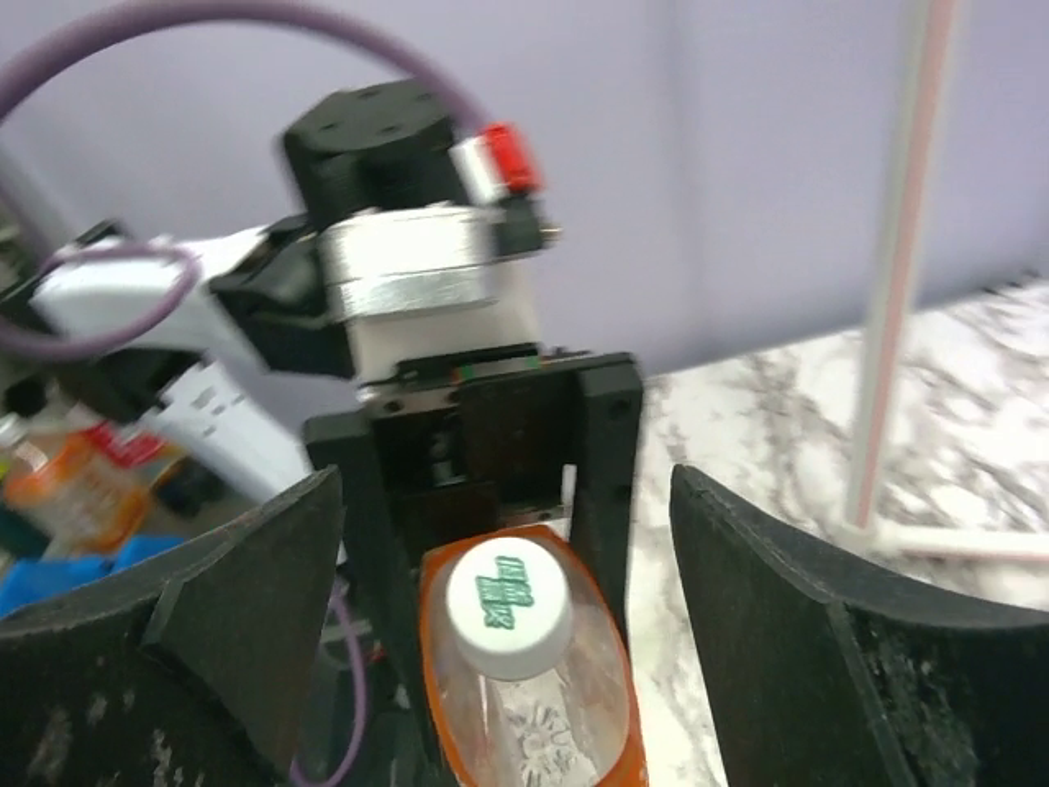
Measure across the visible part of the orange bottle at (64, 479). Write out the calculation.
Real span ≈ 11.4 cm
Edge pixels: (33, 521), (91, 446)
Span in the image = √((91 − 33)² + (521 − 446)²) = 95 px
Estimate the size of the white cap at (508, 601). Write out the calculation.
Real span ≈ 3.5 cm
Edge pixels: (495, 540), (526, 679)
Span in the image = √((526 − 495)² + (679 − 540)²) = 142 px
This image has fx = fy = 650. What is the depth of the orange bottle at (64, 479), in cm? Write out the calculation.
Depth = focal length × real span ÷ span in the image = 650 × 11.4 ÷ 95 = 78.0 cm
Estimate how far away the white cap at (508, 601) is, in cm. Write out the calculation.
Depth = focal length × real span ÷ span in the image = 650 × 3.5 ÷ 142 = 16.0 cm
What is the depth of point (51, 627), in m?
0.063
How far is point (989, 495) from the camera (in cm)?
58.7
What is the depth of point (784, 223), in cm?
72.0
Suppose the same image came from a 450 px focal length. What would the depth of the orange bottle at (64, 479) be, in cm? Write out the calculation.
Depth = focal length × real span ÷ span in the image = 450 × 11.4 ÷ 95 = 54.0 cm
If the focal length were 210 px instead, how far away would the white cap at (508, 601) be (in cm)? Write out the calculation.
Depth = focal length × real span ÷ span in the image = 210 × 3.5 ÷ 142 = 5.2 cm
